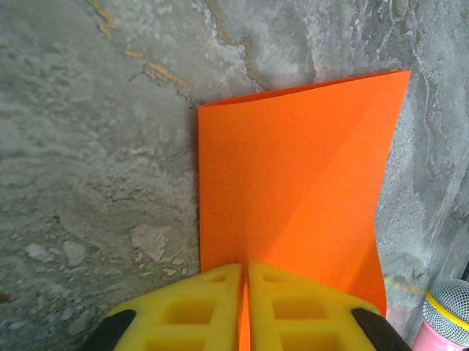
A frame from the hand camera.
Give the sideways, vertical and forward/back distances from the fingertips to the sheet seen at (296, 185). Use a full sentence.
The three-part move needed to put the fingertips on the sheet seen at (296, 185) is 1.7 cm right, 2.4 cm up and 1.4 cm forward.

